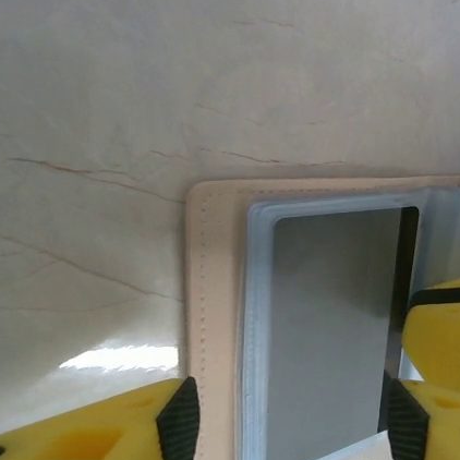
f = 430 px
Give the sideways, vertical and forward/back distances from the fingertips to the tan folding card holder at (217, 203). The three-part move needed to put the fingertips on the tan folding card holder is 0.020 m to the left, 0.032 m up and 0.037 m forward.
